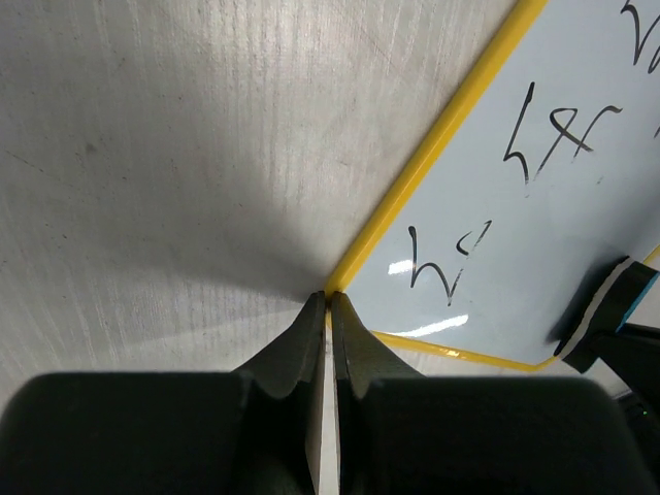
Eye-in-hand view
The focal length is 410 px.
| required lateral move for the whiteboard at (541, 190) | right |
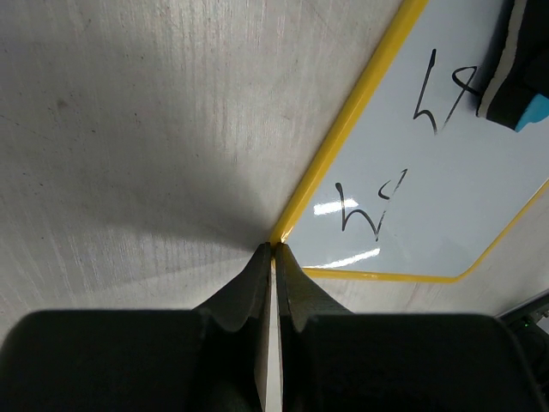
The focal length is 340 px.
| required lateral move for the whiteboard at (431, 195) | right |
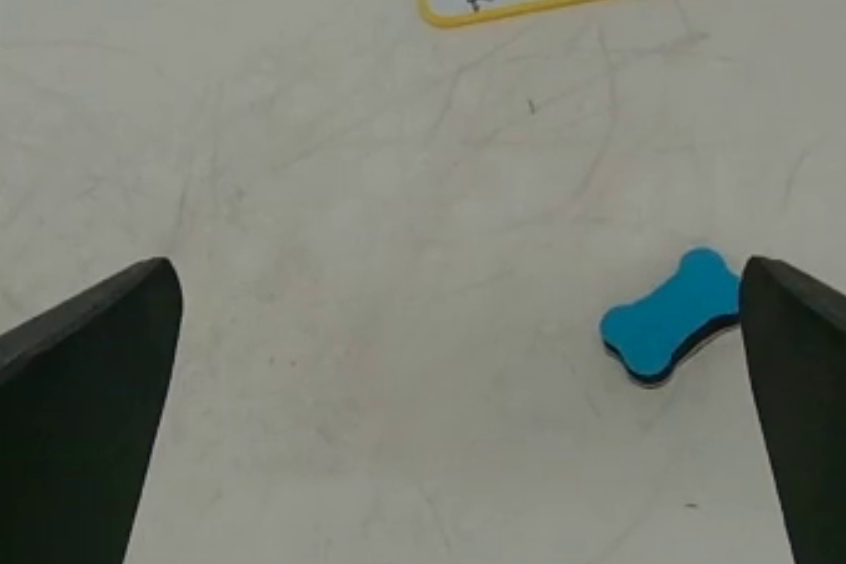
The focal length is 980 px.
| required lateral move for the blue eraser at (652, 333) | right |
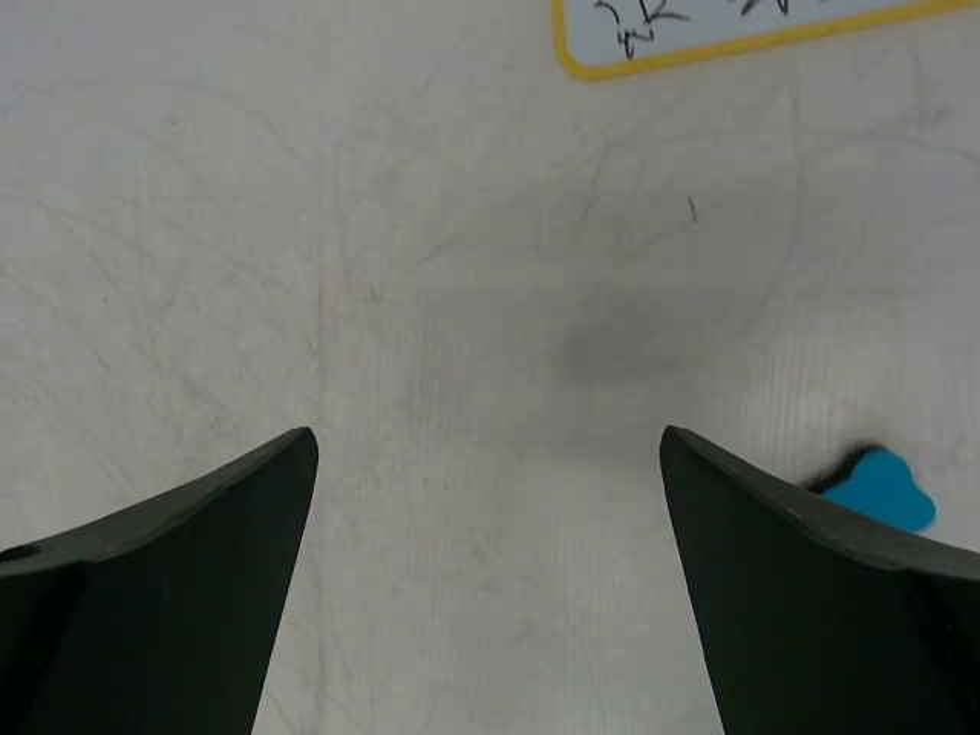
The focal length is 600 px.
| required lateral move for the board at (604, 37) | right |
